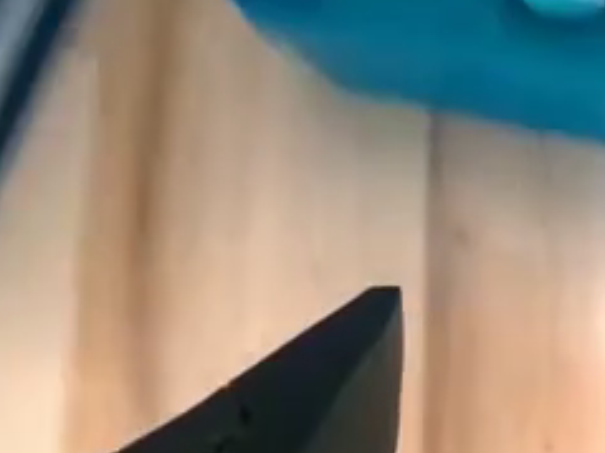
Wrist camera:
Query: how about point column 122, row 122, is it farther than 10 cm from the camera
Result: yes
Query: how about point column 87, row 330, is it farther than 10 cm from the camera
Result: yes
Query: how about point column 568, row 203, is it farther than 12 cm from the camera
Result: yes
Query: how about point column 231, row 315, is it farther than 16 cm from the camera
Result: yes
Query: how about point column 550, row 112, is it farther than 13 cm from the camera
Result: yes
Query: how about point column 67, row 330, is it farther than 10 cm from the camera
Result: yes
